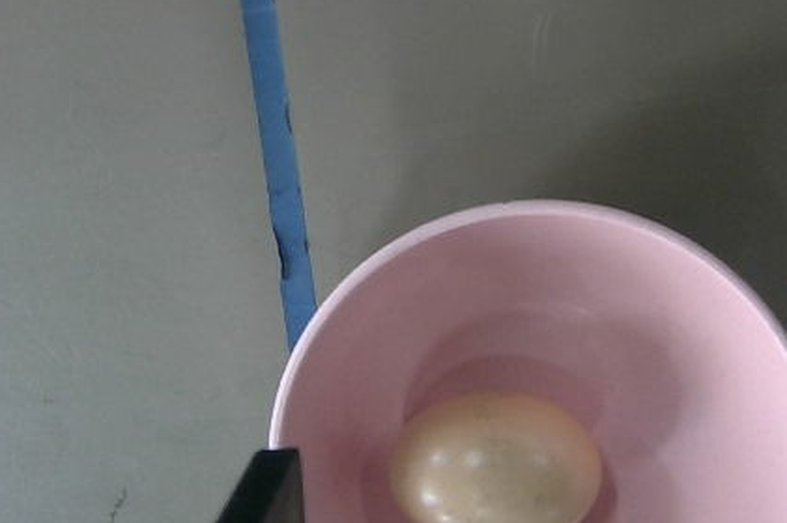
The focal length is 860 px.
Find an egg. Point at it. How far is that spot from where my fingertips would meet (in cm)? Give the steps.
Where the fingertips would meet: pixel (559, 466), depth ≈ 16.0 cm
Egg: pixel (494, 469), depth ≈ 23.2 cm
Ahead = object depth - fingertip depth = 23.2 - 16.0 = 7.2 cm
Right of the fingertips ≈ -1.2 cm
Down from the fingertips ≈ 2.7 cm
Straight-line distance = √(ahead² + right² + down²) = √(7.2² + (-1.2)² + 2.7²) = 7.8 cm
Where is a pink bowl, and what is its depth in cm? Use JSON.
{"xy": [572, 303], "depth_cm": 25.2}
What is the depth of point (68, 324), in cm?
26.9
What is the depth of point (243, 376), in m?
0.268
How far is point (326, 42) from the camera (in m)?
0.255
